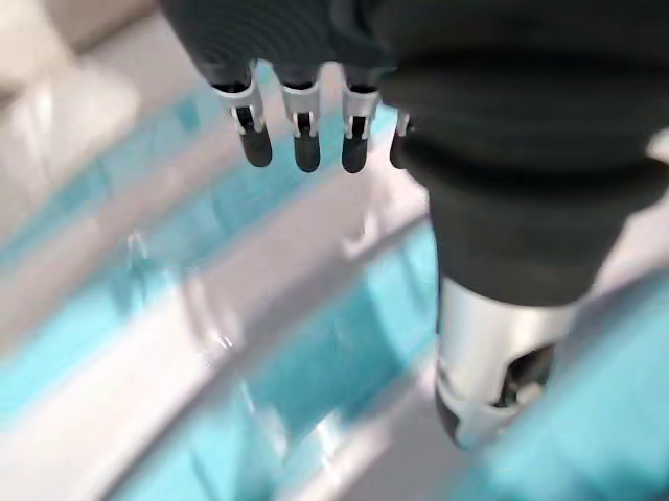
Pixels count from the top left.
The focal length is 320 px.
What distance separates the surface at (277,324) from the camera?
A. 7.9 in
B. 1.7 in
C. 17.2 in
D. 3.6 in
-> A
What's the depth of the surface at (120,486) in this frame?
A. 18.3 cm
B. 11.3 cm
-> A
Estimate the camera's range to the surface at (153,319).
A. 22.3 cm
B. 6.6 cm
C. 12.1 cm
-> A
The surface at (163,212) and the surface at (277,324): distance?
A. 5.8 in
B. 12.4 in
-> A
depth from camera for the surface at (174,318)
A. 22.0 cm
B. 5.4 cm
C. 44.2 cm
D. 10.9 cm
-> A
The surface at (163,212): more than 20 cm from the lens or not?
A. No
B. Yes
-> B
